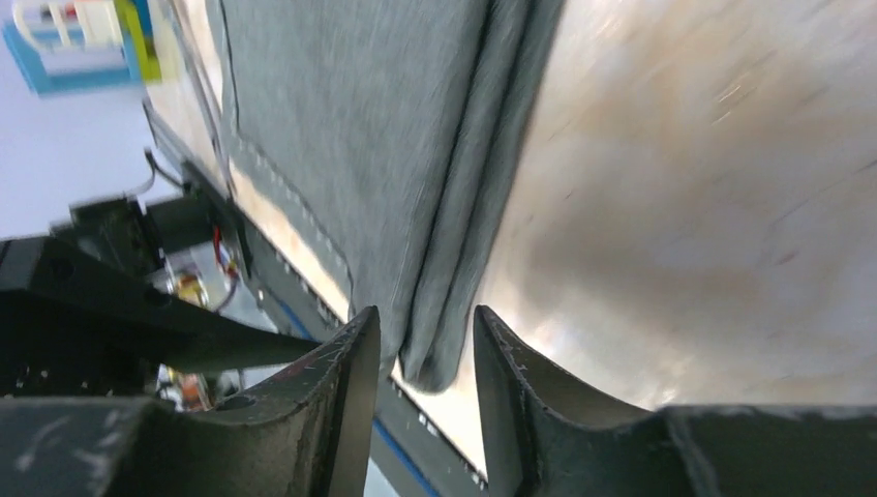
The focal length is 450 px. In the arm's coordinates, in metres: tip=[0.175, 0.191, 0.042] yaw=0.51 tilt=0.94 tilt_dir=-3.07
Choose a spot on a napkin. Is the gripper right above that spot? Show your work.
Napkin: at (340, 155)
Spot straight below the gripper: (495, 279)
Offset right in the picture ≈ -0.106 m
Offset up in the picture ≈ 0.021 m
Picture right, in the arm's axes = (cos(yaw), sin(yaw)) = (cos(0.51), sin(0.51)) = (0.873, 0.488)
Picture up, in the arm's axes = (-sin(yaw), cos(yaw)) = (-0.488, 0.873)
Move = offset right × picture right + offset up × picture up = -0.106 × (0.873, 0.488) + 0.021 × (-0.488, 0.873) = (-0.103, -0.033) m
Goal = tip + move = (0.175, 0.191) + (-0.103, -0.033) = (0.072, 0.158) m
Length of the move = √((-0.103)² + (-0.033)²) = 0.108 m
Lined up (within 0.02 m)? 0.108 ≥ 0.02, so no
